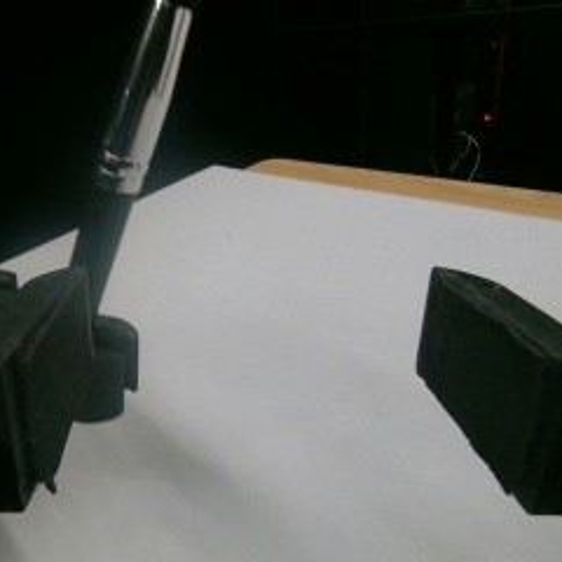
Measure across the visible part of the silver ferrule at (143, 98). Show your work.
Physical span ~ 1.1 cm
Opposite edges: (122, 91), (167, 106)
Apparent span = sqrt((167 - 122)**2 + (106 - 91)**2) = 47 px
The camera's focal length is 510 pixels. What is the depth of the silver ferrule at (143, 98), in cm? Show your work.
Depth = focal length * physical span / apparent span = 510 * 1.1 / 47 = 11.9 cm
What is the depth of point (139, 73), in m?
0.119
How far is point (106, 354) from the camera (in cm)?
15.1
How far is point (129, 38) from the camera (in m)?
1.259
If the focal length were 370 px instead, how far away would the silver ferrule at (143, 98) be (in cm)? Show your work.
Depth = focal length * physical span / apparent span = 370 * 1.1 / 47 = 8.7 cm
